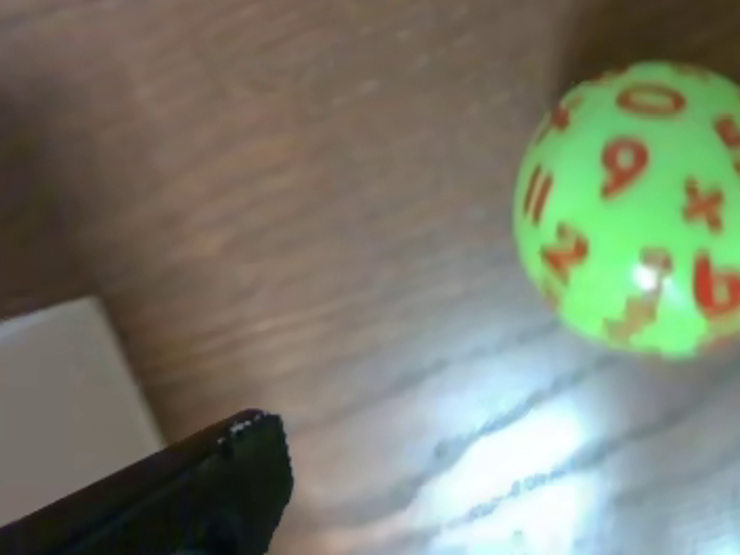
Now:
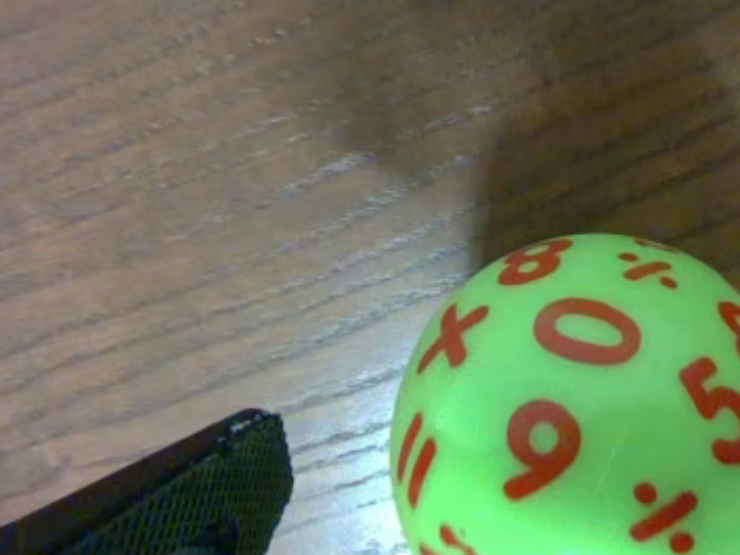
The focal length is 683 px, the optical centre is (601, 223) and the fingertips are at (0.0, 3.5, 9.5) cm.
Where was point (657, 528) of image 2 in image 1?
[698, 210]
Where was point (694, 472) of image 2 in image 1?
[721, 179]
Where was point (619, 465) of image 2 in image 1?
[673, 172]
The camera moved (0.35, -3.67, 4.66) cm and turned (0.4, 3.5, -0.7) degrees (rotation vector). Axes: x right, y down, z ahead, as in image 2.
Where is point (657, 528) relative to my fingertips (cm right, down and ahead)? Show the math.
In image 1: (698, 210)
Lens distortion: small
With the camera's turn undone = (698, 210) rotated by (-0.4, -3.5, 0.7) degrees = (656, 216)
Disparity in y = 216 − 528 = -312 px
Pixels from centre = 216 − 223 = -7 px
Depth = (focal length × move down − pixels from centre × move ahead) ÷ disparity = (683 × (-3.67) − (-7) × 4.66) ÷ (-312) = (-2506.61 − (-32.62)) ÷ (-312) = -2473.99 ÷ (-312) = 7.9 cm
Right of the camera = (x − centre x) × depth ÷ focal length = (657 − 601) × 7.9 ÷ 683 = 0.6 cm
Down from the camera = (y − centre y) × depth ÷ focal length = (528 − 223) × 7.9 ÷ 683 = 3.5 cm
Offset = (right, down, depth) − fingertips = (0.6, 3.5, 7.9) − (0.0, 3.5, 9.5) = (0.6, 0.0, -1.6) cm
Between the fingers? yes
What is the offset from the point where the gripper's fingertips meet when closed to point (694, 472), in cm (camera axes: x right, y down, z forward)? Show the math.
In image 1: (721, 179)
Lens distortion: small
With the camera's turn undone = (721, 179) rotated by (-0.4, -3.5, 0.7) degrees = (679, 185)
Disparity in y = 185 − 472 = -287 px
Pixels from centre = 185 − 223 = -38 px
Depth = (focal length × move down − pixels from centre × move ahead) ÷ disparity = (683 × (-3.67) − (-38) × 4.66) ÷ (-287) = (-2506.61 − (-177.08)) ÷ (-287) = -2329.53 ÷ (-287) = 8.1 cm
Right of the camera = (x − centre x) × depth ÷ focal length = (694 − 601) × 8.1 ÷ 683 = 1.1 cm
Down from the camera = (y − centre y) × depth ÷ focal length = (472 − 223) × 8.1 ÷ 683 = 3.0 cm
Offset = (right, down, depth) − fingertips = (1.1, 3.0, 8.1) − (0.0, 3.5, 9.5) = (1.1, -0.5, -1.4) cm
Between the fingers? maybe
